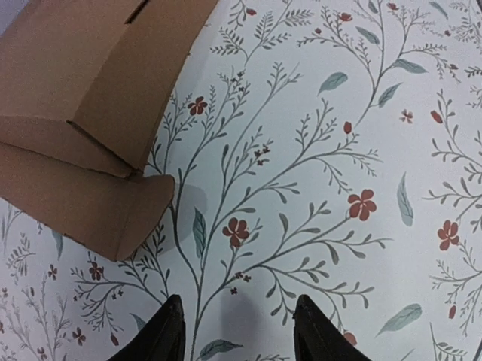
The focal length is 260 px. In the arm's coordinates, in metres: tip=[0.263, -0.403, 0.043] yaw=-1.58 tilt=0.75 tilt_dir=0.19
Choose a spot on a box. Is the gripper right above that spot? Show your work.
Box: pixel (91, 68)
Where the gripper would land: (253, 293)
Gap right in the picture ~ -0.067 m
Gap up in the picture ~ 0.104 m
Picture right, in the arm's axes = (cos(yaw), sin(yaw)) = (cos(-1.58), sin(-1.58)) = (-0.009, -1.000)
Picture up, in the arm's axes = (-sin(yaw), cos(yaw)) = (1.000, -0.009)
Move = gap right * picture right + gap up * picture up = -0.067 * (-0.009, -1.000) + 0.104 * (1.000, -0.009) = (0.105, 0.066) m
Target = tip + move = (0.263, -0.403) + (0.105, 0.066) = (0.368, -0.337) m
Length of the move = sqrt(0.105**2 + 0.066**2) = 0.124 m
Lined up (within 0.02 m)? 0.124 >= 0.02, so no
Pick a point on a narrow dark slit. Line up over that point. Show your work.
Narrow dark slit: pixel (136, 13)
Where the gripper would land: (253, 293)
Gap right in the picture ~ -0.052 m
Gap up in the picture ~ 0.144 m
Picture right, in the arm's axes = (cos(yaw), sin(yaw)) = (cos(-1.58), sin(-1.58)) = (-0.009, -1.000)
Picture up, in the arm's axes = (-sin(yaw), cos(yaw)) = (1.000, -0.009)
Move = gap right * picture right + gap up * picture up = -0.052 * (-0.009, -1.000) + 0.144 * (1.000, -0.009) = (0.144, 0.051) m
Target = tip + move = (0.263, -0.403) + (0.144, 0.051) = (0.407, -0.352) m
Length of the move = sqrt(0.144**2 + 0.051**2) = 0.153 m
Already lined up (within 0.02 m)? 0.153 >= 0.02, so no
